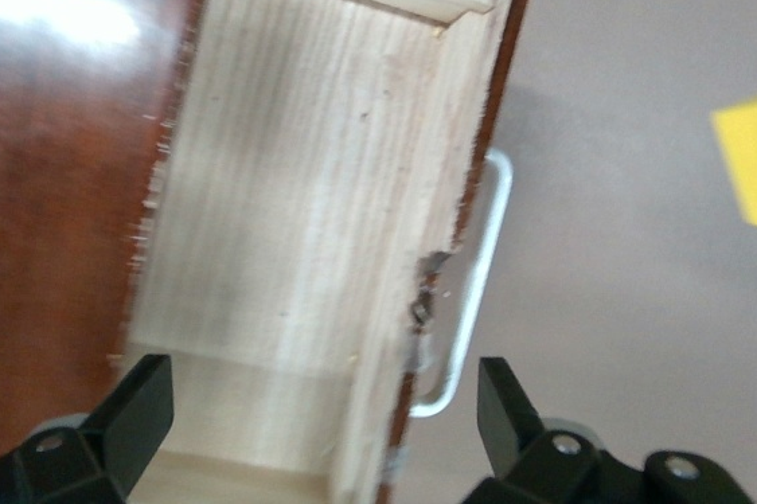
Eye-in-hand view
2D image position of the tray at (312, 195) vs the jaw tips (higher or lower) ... Higher.
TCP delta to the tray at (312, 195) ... Left 0.7 inches; up 1.7 inches; forward 6.4 inches.
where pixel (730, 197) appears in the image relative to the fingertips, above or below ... Above.
